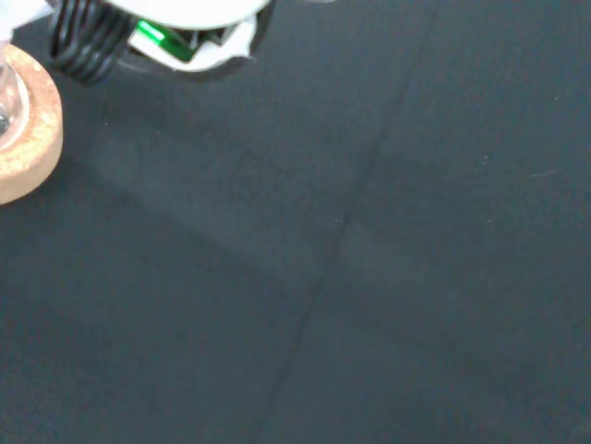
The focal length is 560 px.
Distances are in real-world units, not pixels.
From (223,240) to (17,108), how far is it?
0.401 ft

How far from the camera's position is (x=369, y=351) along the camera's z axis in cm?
33.2

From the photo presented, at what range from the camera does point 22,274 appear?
278mm

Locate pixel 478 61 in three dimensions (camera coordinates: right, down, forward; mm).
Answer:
(140, -126, 442)

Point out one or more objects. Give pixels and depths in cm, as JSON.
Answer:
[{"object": "black cloth", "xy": [369, 277], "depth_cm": 34.8}]

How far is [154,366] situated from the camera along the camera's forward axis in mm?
286

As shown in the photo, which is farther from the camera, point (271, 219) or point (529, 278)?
point (529, 278)

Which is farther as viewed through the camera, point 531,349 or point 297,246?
point 531,349

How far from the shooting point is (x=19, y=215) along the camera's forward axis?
28.6 centimetres

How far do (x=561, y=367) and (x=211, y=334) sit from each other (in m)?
0.24

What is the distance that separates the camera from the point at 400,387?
332 millimetres

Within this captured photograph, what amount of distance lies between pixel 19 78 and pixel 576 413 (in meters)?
0.38

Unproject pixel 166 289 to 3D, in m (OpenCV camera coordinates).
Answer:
(-0.070, 0.036, 0.300)

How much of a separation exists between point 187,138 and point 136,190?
1.78 inches

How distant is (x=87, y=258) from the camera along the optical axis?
291 mm

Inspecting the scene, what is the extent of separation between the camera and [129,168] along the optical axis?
31.4 cm

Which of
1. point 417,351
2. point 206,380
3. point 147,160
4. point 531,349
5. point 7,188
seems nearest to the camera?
point 7,188

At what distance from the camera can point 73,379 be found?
0.890 feet
